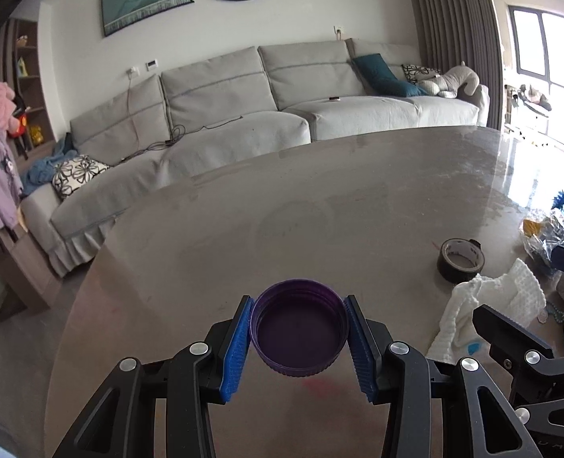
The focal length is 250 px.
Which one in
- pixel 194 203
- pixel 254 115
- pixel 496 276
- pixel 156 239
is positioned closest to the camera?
pixel 496 276

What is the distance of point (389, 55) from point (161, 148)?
192.6 centimetres

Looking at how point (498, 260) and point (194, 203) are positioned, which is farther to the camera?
point (194, 203)

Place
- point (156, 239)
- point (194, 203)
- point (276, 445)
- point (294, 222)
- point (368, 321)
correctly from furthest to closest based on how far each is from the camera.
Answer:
1. point (194, 203)
2. point (156, 239)
3. point (294, 222)
4. point (276, 445)
5. point (368, 321)

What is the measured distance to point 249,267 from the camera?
25.2 centimetres

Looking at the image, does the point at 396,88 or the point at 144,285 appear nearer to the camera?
the point at 144,285

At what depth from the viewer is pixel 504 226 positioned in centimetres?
21.7

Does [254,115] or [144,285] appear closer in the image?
[144,285]

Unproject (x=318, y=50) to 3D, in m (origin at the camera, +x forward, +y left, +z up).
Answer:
(1.485, -0.251, 1.365)

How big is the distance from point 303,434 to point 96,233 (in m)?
1.304

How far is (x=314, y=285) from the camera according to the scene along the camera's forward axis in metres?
0.111

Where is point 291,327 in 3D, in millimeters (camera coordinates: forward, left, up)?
(107, -4, -45)

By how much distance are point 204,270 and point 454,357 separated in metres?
0.250

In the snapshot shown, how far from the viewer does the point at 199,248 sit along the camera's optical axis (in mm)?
298

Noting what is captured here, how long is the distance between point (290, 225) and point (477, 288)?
0.220 m

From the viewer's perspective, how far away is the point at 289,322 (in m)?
0.108

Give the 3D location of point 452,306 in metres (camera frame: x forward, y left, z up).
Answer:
(0.127, -0.112, -0.050)

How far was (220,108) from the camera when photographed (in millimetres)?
1405

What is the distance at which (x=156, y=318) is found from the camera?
0.706 feet

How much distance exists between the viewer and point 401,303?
17.8 centimetres

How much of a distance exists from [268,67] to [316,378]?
1.811 m

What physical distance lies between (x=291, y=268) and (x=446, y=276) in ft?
0.489

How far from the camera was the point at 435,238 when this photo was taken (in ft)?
0.755
